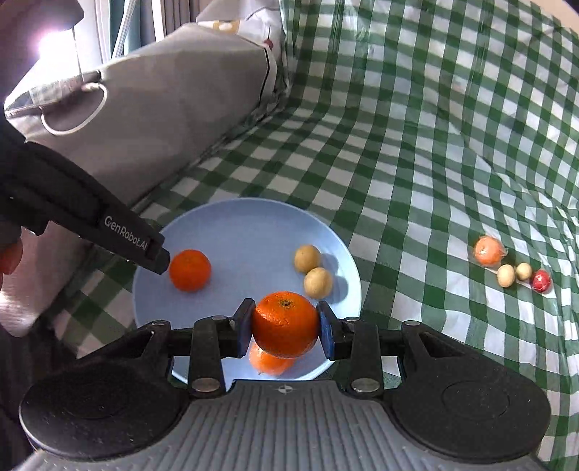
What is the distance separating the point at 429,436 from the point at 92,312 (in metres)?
0.272

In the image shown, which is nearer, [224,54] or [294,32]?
[224,54]

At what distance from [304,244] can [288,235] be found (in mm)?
19

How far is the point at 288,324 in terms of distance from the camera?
0.116 m

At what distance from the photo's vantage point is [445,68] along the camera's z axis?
14.70 inches

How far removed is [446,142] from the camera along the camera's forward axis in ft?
1.344

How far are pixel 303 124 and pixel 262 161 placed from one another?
143 mm

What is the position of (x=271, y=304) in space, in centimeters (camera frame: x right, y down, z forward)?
(-0.8, 2.9, 12.4)

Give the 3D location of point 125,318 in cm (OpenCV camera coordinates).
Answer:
(-14.7, 6.8, 20.7)

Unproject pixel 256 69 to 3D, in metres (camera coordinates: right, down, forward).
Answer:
(-0.051, -0.283, 0.374)

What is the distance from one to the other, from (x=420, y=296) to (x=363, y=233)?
9.6cm

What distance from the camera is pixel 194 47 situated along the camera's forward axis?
0.294 m

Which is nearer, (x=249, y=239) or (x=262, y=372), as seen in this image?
(x=262, y=372)

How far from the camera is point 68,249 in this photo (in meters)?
0.190

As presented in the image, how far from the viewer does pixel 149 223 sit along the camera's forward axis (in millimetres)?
272

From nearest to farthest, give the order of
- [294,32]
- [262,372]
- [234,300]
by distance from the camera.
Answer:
[262,372]
[234,300]
[294,32]

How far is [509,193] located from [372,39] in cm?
38.5

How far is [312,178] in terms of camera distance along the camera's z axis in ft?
1.166

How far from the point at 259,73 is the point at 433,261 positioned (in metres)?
0.387

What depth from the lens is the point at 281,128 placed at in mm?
443

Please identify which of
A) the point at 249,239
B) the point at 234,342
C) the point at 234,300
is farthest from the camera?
the point at 249,239

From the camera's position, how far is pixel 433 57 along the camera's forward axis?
371 millimetres

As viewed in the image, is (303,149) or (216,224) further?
(303,149)
